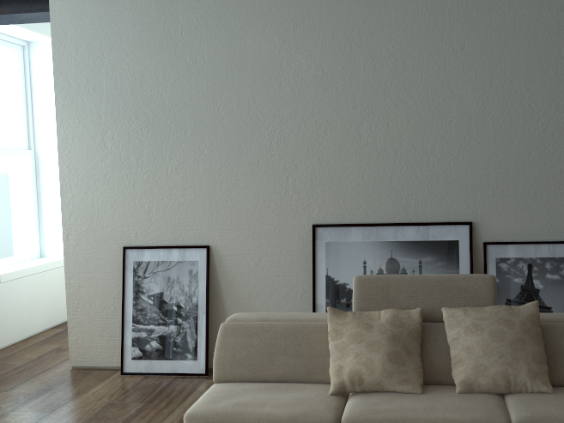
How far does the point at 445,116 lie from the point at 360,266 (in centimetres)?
126

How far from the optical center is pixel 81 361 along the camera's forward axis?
6.18 meters

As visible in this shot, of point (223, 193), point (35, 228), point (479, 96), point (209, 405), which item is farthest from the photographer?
point (35, 228)

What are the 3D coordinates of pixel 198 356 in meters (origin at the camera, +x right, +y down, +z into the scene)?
(-0.64, 1.11, 5.82)

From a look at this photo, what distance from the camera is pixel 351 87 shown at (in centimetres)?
565

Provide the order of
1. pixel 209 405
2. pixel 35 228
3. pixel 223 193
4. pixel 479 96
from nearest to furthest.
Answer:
1. pixel 209 405
2. pixel 479 96
3. pixel 223 193
4. pixel 35 228

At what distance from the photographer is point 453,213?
5.56 meters

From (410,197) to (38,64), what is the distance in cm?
469

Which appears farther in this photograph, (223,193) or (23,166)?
(23,166)

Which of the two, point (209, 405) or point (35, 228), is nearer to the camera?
point (209, 405)

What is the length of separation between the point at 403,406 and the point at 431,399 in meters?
0.17

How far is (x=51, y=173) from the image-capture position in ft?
27.4

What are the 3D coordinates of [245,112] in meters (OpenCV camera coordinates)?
(-0.28, -0.75, 5.81)

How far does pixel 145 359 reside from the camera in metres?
5.90

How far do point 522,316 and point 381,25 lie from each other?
258 cm

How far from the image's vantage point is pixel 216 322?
595 centimetres

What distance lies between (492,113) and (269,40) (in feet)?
5.66

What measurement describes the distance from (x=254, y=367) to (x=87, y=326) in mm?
2437

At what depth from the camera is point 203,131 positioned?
5880 mm

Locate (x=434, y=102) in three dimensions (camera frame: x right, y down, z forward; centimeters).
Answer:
(111, -79, 554)

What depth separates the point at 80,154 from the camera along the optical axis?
6.08 meters

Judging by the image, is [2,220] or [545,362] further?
[2,220]

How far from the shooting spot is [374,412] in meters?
3.59
